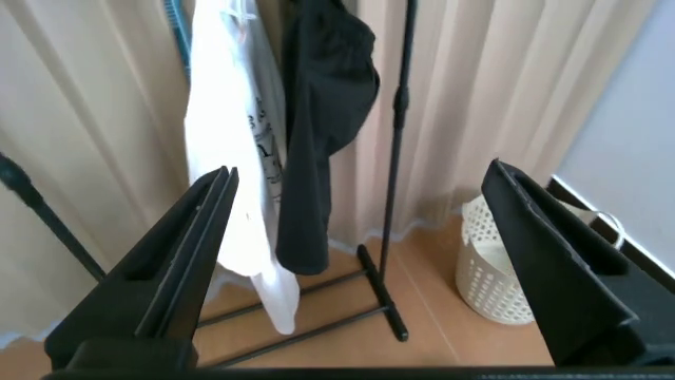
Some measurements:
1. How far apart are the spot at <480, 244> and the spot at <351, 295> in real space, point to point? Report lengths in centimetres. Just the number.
54.1
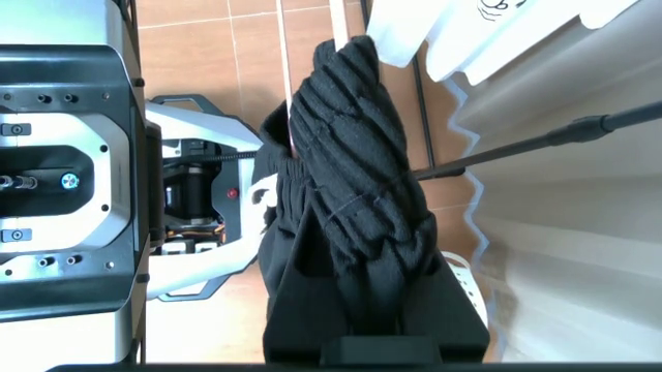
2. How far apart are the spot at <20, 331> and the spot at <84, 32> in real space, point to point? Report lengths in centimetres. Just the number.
29.6
